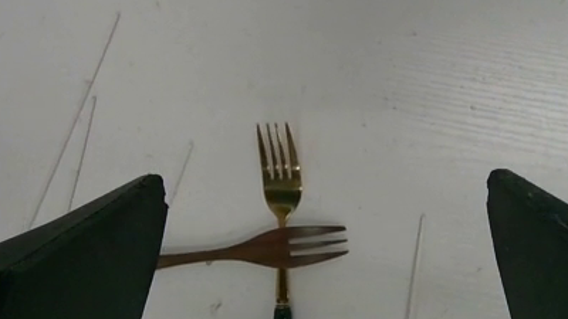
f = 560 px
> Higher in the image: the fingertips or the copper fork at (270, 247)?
the fingertips
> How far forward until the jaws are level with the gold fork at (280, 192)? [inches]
4
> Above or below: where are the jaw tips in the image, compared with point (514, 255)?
above
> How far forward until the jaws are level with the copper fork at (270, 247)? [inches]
3
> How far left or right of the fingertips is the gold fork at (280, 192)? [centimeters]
left by 3
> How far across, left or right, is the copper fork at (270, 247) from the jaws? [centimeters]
left by 4
